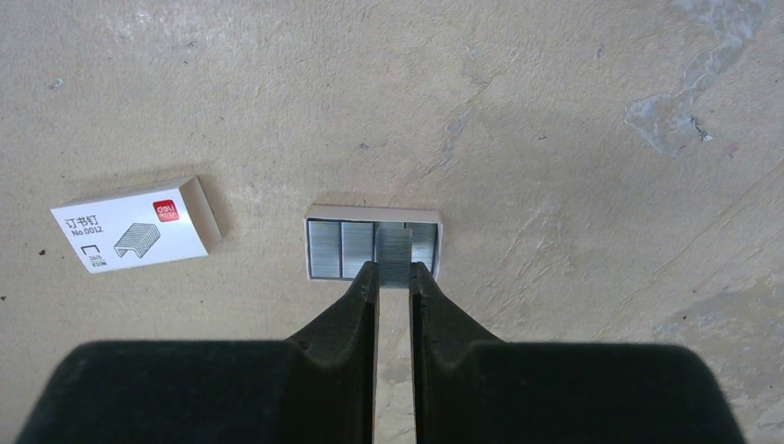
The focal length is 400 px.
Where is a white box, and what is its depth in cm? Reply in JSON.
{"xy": [142, 226], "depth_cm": 15.7}
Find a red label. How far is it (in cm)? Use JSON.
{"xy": [165, 207], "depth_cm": 15.3}
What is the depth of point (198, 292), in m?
0.190
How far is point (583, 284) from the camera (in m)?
0.187
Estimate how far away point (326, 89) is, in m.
0.149
